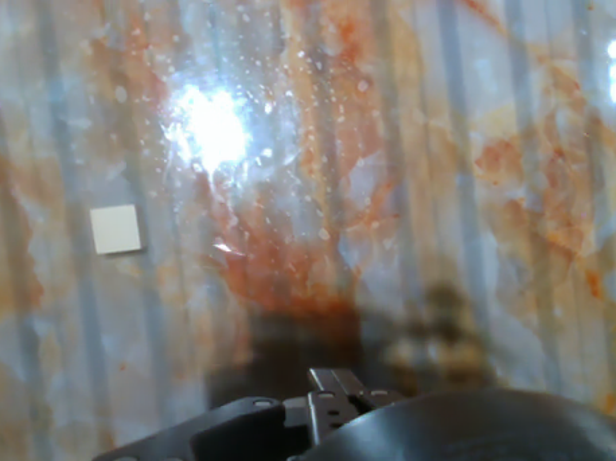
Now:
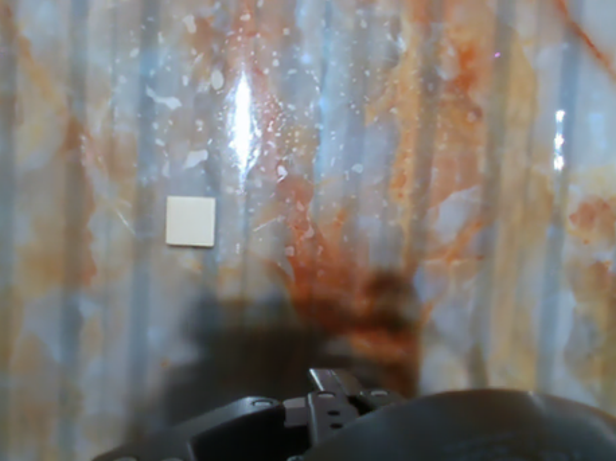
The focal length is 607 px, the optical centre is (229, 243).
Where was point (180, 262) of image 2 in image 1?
[119, 269]
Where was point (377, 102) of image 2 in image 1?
[273, 89]
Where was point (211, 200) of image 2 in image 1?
[131, 206]
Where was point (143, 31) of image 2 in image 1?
[45, 62]
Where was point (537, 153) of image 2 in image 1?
[432, 108]
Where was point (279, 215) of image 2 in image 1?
[202, 210]
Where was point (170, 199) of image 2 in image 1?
[92, 212]
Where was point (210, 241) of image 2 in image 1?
[138, 244]
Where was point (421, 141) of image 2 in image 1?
[321, 117]
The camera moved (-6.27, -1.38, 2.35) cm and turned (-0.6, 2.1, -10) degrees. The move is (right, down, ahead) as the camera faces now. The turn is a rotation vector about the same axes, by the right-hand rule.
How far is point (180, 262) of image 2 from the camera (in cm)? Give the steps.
Match in image 1: (119, 269)
Lens distortion: small
With the camera's turn undone = (119, 269) rotated by (0.6, -2.1, 10) degrees = (94, 241)
Shift in x = 94 - 180 = -86 px
Pixels from centre = 94 - 229 = -135 px
Depth = (focal length × move right - pixels from centre × move ahead) / shift = (607 × (-6.27) - (-135) × 2.35) / (-86) = (-3805.89 - (-317.25)) / (-86) = -3488.64 / (-86) = 40.6 cm
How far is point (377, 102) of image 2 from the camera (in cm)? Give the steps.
Match in image 1: (273, 89)
Lens distortion: small
With the camera's turn undone = (273, 89) rotated by (0.6, -2.1, 10) degrees = (277, 91)
Shift in x = 277 - 377 = -100 px
Pixels from centre = 277 - 229 = 48 px
Depth = (focal length × move right - pixels from centre × move ahead) / shift = (607 × (-6.27) - 48 × 2.35) / (-100) = (-3805.89 - 112.8) / (-100) = -3918.69 / (-100) = 39.2 cm
